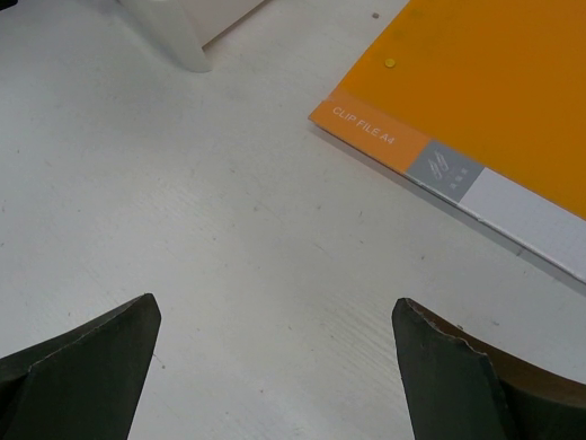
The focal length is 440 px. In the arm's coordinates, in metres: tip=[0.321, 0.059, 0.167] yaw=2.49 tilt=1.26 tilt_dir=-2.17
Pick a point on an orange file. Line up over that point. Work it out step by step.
Orange file: pixel (541, 84)
Going straight down, the gripper lands at: (319, 366)
Gap right in the picture ≈ 0.164 m
Gap up in the picture ≈ 0.193 m
Picture right, in the arm's axes = (cos(yaw), sin(yaw)) = (cos(2.49), sin(2.49)) = (-0.795, 0.606)
Picture up, in the arm's axes = (-sin(yaw), cos(yaw)) = (-0.606, -0.795)
Move = gap right × picture right + gap up × picture up = 0.164 × (-0.795, 0.606) + 0.193 × (-0.606, -0.795) = (-0.247, -0.054) m
New position = tip + move = (0.321, 0.059) + (-0.247, -0.054) = (0.074, 0.005) m
Distance to move = √((-0.247)² + (-0.054)²) = 0.253 m
Lined up before the move (within 0.02 m)? 0.253 ≥ 0.02, so no
